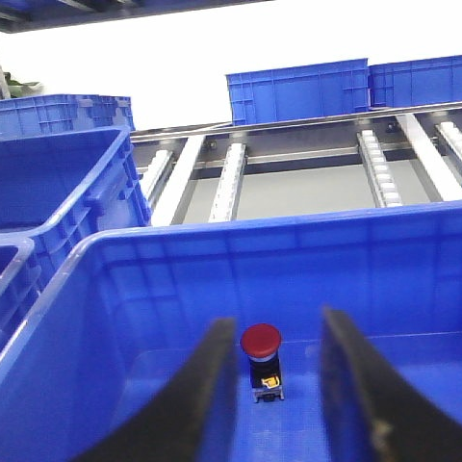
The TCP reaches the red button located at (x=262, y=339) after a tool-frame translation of 11 millimeters left, 191 millimeters down and 280 millimeters forward.
